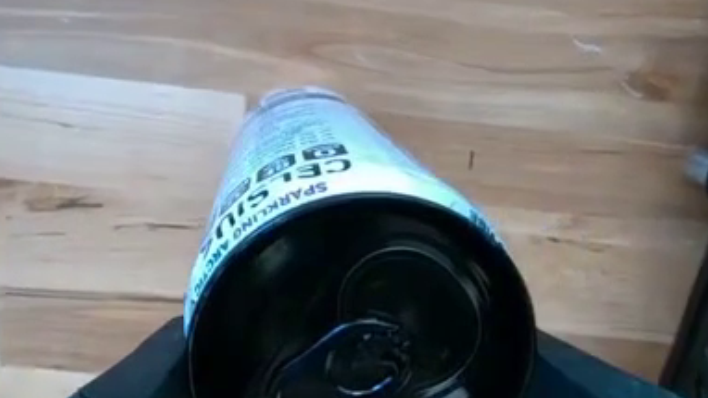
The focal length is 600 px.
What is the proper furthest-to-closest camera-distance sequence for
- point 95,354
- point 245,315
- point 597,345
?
point 597,345 → point 95,354 → point 245,315

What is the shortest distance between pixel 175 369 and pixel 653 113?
0.758 feet

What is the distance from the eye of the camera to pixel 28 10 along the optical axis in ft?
0.720

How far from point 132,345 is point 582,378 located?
0.733 ft

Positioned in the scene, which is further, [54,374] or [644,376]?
[644,376]

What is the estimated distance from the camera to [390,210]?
0.090 m

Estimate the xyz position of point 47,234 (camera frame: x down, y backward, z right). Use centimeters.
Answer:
(1.5, -24.3, -12.8)

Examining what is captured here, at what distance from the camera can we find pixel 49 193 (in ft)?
0.782

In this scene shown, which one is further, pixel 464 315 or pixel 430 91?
pixel 430 91

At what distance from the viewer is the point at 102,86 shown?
0.752 ft

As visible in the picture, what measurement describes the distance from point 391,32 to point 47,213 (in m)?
0.157

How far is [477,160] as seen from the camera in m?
0.251

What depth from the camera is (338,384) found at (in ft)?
0.300

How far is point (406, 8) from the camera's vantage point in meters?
0.232

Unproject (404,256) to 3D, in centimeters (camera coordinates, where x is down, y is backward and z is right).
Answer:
(0.9, -9.1, 0.8)

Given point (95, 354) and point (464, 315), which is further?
point (95, 354)

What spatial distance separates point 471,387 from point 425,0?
171 mm

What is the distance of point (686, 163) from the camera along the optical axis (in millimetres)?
259

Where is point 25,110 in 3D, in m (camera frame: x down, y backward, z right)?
(-0.035, -0.229, -0.128)

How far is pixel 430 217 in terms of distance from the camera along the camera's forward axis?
0.090m

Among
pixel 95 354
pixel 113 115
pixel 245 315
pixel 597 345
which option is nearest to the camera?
pixel 245 315
